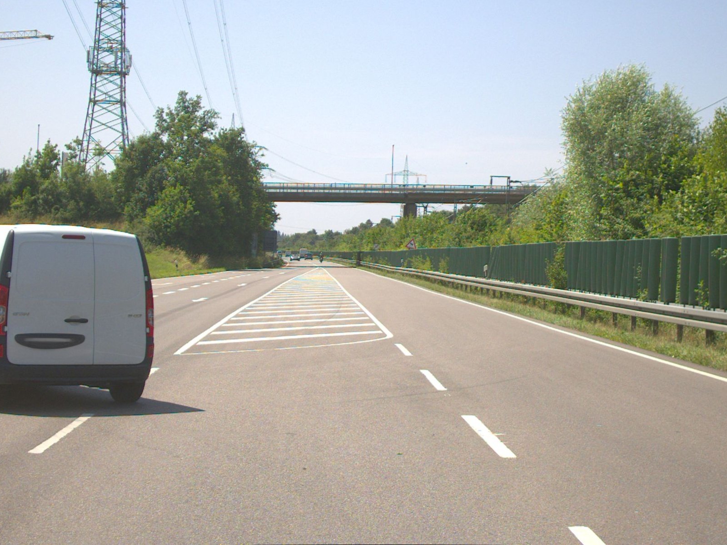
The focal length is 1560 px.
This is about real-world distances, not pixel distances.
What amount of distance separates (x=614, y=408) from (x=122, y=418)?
5.01 metres

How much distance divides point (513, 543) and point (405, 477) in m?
2.55

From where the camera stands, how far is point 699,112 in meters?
48.5

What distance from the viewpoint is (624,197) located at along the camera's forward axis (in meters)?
46.1

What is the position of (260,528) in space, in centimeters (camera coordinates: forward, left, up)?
(871, 58, -142)

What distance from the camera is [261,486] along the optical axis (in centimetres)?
1023

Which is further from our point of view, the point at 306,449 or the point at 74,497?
the point at 306,449

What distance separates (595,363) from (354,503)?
43.3 feet

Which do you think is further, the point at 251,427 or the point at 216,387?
the point at 216,387

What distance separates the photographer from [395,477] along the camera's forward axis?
10.8 meters

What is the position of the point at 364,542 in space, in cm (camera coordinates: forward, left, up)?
(839, -1, -145)

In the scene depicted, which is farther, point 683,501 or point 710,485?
point 710,485

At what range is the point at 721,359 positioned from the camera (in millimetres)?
22496

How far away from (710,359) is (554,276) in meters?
21.5

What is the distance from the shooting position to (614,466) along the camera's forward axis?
11420 millimetres

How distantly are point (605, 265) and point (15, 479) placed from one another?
27563 millimetres

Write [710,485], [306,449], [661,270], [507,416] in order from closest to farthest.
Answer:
[710,485]
[306,449]
[507,416]
[661,270]

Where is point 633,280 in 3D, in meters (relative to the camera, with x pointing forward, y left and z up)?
(33.38, -5.80, -0.17)

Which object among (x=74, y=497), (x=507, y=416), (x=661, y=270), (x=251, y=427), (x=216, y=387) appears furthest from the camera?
(x=661, y=270)

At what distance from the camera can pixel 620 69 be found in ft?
162

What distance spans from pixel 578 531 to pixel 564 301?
35.2 meters

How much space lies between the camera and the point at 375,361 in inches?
865

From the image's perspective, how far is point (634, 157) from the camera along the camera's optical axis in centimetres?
4603
